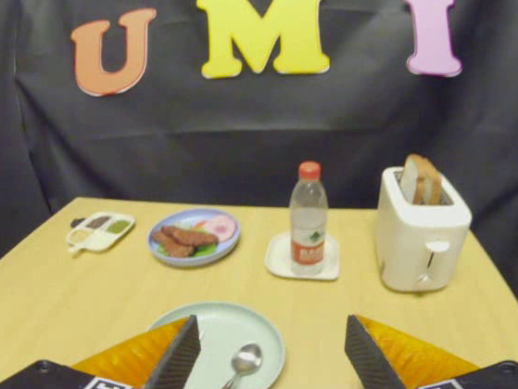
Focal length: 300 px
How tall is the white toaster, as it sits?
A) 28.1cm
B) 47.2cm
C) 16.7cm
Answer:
C
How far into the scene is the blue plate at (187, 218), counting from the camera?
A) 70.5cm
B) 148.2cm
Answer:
A
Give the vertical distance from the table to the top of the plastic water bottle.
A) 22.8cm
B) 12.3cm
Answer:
A
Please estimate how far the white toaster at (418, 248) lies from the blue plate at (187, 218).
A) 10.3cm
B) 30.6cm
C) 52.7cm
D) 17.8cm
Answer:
C
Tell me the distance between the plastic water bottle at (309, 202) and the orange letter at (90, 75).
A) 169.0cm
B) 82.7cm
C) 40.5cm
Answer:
B
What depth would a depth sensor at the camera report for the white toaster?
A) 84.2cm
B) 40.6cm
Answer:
B
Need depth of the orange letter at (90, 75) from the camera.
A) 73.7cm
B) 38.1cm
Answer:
A
